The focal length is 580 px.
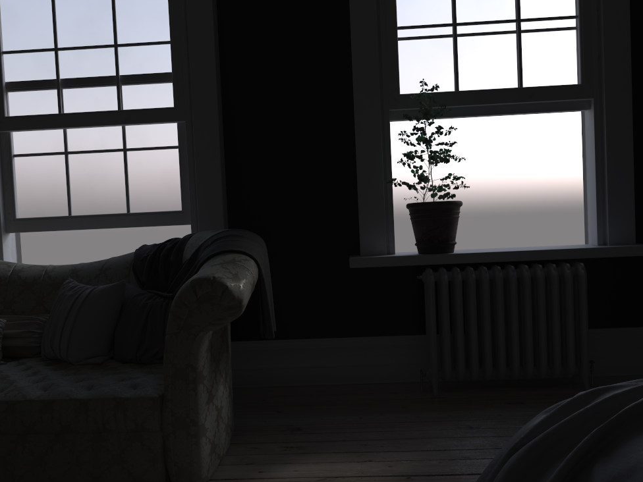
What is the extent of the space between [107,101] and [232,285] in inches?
90.1

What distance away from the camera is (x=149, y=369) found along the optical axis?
116 inches

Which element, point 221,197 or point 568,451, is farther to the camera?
point 221,197

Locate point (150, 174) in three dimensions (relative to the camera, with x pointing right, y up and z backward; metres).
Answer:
(-1.22, 0.47, -4.18)

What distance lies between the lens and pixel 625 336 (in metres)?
4.02

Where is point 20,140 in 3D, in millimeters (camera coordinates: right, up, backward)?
(-2160, 721, -4222)

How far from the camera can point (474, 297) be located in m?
3.71

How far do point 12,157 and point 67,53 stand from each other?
0.85 m

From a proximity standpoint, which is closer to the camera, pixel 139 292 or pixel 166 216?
pixel 139 292

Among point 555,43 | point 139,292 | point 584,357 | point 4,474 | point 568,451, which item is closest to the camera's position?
point 568,451

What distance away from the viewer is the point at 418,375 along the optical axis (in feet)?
13.4

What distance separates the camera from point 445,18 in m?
3.98

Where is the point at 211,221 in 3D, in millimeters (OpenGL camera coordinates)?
(-759, 134, -4048)

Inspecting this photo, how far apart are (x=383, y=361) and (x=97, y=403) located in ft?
6.94

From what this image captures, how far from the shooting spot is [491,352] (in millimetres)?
3733

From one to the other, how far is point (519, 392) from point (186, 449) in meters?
2.22

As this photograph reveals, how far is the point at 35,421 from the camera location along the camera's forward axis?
101 inches

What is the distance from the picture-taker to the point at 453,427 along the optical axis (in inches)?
124

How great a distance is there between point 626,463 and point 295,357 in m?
3.02

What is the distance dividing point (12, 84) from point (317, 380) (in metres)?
3.01

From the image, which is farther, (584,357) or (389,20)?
(389,20)

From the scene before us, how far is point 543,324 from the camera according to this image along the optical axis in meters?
3.69

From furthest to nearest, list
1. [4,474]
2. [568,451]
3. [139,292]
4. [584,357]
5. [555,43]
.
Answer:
[555,43] > [584,357] > [139,292] > [4,474] > [568,451]
